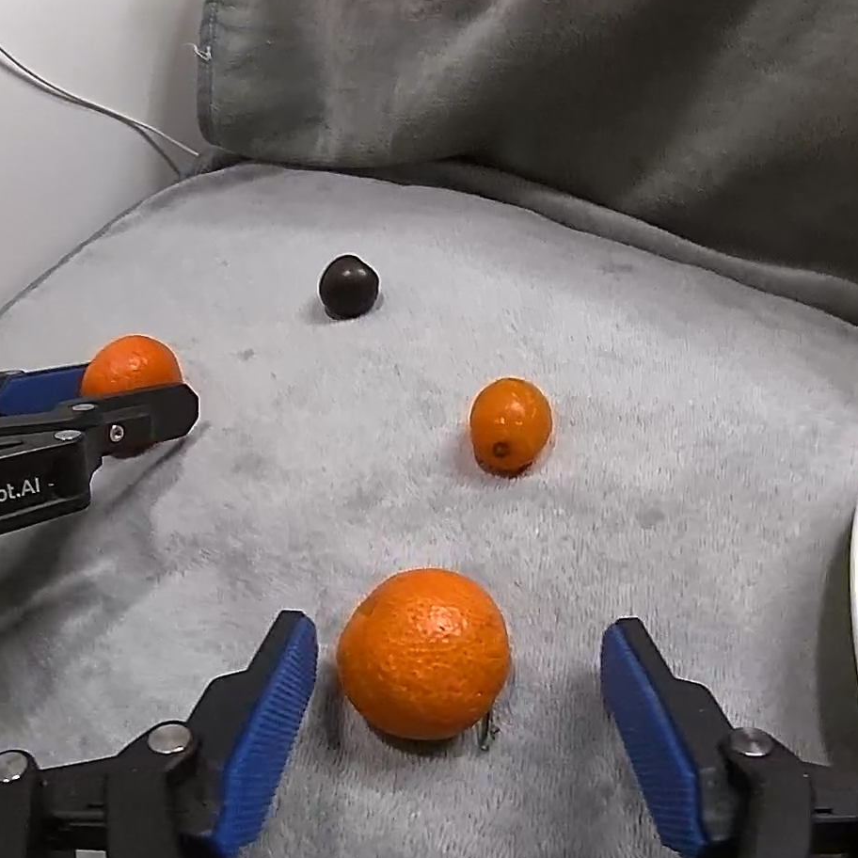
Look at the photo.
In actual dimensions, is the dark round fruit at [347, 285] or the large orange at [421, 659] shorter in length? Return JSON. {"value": "dark round fruit"}
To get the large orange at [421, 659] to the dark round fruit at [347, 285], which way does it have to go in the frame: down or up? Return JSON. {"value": "up"}
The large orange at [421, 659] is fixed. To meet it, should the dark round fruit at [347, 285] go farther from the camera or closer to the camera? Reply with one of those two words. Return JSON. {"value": "closer"}
